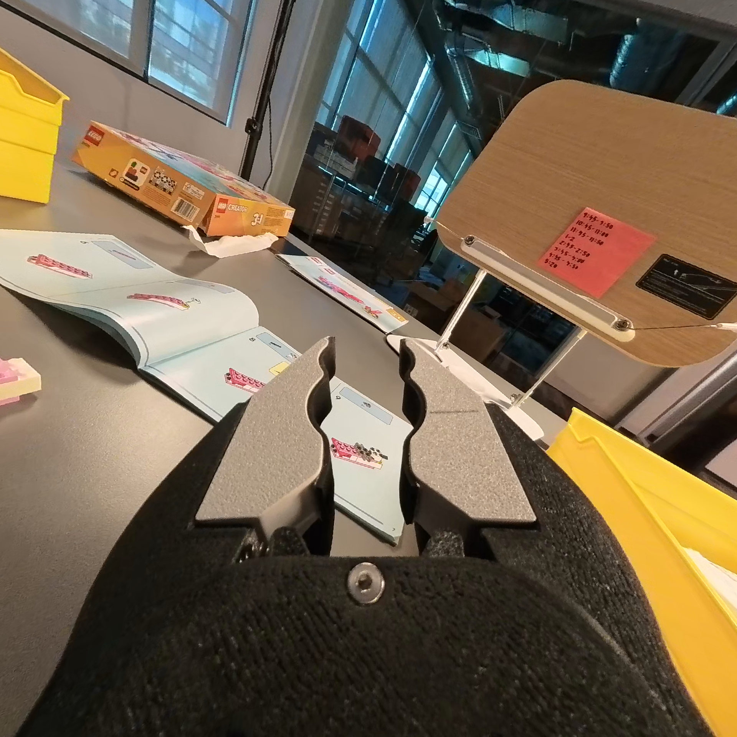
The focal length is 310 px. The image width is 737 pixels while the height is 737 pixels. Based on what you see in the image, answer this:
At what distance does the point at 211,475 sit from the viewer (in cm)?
7.2

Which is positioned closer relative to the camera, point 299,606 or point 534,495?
point 299,606

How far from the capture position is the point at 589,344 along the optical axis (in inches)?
134.38

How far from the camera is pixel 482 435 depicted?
83 millimetres

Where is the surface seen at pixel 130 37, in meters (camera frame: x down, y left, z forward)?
(-2.316, 1.662, 2.161)

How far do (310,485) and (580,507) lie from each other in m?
0.058

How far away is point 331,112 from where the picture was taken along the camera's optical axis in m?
3.749

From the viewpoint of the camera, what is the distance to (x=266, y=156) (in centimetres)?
306.3

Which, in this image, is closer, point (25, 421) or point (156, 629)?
point (156, 629)

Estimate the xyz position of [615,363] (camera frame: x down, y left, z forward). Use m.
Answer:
(-0.056, -2.676, 3.350)

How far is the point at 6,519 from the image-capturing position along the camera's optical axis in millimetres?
116

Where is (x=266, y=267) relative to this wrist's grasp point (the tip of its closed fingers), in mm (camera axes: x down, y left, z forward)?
(-138, 152, 309)

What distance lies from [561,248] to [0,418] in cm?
47.5

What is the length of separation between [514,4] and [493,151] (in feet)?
12.398

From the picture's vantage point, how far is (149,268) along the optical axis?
305mm

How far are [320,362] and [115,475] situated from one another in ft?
0.385

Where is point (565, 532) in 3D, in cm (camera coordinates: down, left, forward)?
(3.2, -3.9, 6.1)

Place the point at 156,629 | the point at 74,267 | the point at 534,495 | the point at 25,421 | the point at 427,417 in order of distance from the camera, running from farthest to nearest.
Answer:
the point at 74,267
the point at 25,421
the point at 427,417
the point at 534,495
the point at 156,629

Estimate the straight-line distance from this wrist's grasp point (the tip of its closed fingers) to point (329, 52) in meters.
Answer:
4.020

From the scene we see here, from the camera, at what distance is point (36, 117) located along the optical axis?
0.881ft

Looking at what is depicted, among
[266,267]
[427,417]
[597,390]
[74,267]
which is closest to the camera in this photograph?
[427,417]

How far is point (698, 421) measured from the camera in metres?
2.117

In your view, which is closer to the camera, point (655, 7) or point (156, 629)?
point (156, 629)

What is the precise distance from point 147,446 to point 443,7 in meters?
4.944

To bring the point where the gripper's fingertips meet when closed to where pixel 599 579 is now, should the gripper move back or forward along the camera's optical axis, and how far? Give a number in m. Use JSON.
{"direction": "back", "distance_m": 0.099}

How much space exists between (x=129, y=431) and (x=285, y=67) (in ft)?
12.481

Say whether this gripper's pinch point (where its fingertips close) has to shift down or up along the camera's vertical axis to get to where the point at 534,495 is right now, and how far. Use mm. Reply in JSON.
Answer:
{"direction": "down", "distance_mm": 41}
